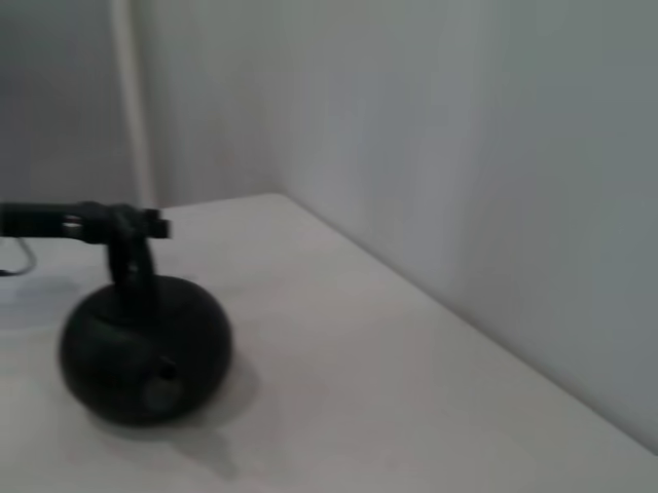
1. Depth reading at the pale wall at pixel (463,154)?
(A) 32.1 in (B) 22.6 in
B
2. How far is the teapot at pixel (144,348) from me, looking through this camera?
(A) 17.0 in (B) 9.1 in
A
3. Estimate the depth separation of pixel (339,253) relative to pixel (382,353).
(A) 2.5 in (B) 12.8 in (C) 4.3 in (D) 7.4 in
D
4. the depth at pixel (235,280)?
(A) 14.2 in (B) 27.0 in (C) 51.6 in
B
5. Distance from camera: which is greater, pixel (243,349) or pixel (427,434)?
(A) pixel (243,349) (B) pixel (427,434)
A
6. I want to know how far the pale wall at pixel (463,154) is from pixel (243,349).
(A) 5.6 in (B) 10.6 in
B
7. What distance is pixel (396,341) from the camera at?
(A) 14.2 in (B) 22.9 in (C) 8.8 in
B
